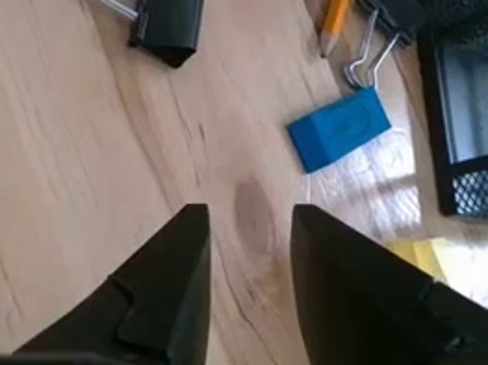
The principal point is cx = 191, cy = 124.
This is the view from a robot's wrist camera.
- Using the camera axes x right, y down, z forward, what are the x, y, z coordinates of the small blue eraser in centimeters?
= [5.5, -0.1, 22.8]
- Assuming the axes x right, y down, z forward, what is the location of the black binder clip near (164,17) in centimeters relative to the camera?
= [-1.2, -3.3, 18.8]
